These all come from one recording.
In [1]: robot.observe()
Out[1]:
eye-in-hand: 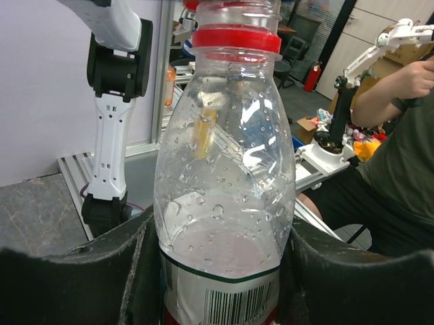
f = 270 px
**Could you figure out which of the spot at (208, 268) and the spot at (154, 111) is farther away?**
the spot at (154, 111)

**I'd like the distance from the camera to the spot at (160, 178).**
9.2 cm

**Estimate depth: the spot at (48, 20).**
54.6 cm

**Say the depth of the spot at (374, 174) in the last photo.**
92.3 cm

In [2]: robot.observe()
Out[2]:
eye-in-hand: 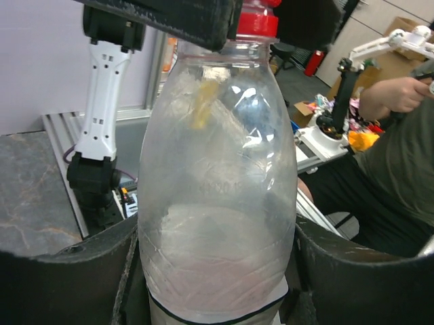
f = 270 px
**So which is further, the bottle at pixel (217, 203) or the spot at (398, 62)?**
the spot at (398, 62)

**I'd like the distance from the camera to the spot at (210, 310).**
8.0 cm

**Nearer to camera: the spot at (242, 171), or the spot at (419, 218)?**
the spot at (242, 171)

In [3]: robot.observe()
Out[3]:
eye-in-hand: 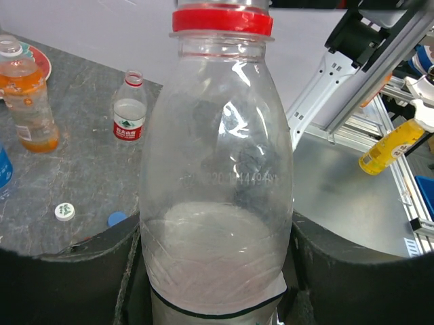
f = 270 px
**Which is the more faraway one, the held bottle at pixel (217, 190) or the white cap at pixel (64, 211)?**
the white cap

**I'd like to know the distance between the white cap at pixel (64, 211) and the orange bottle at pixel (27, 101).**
18.7 cm

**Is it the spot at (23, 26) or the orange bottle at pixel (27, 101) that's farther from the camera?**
the spot at (23, 26)

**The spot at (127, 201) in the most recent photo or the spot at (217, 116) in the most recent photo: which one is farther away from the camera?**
the spot at (127, 201) in the most recent photo

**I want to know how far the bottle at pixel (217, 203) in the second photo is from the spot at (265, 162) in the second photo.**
1.9 cm

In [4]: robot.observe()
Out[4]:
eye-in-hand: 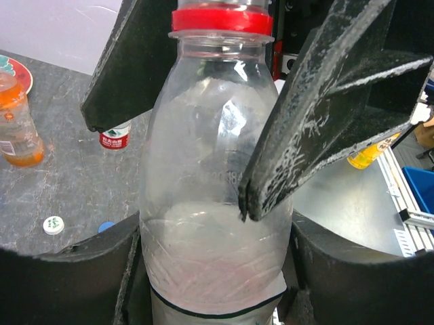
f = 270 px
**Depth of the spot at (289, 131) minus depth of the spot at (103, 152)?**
-51.6 cm

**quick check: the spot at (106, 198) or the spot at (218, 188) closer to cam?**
the spot at (218, 188)

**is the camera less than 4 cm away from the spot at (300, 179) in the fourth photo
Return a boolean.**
false

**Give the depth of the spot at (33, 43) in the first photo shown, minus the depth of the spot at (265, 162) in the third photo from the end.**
47.9 cm

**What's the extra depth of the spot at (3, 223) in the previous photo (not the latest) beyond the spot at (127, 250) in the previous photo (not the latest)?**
34.4 cm

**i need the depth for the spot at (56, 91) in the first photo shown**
64.2 cm

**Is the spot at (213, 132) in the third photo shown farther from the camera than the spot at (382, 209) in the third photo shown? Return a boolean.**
false

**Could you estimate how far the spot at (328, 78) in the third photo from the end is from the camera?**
377.7 cm

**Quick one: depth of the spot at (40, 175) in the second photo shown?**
57.1 cm

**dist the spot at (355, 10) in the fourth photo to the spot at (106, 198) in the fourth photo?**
52.9 cm

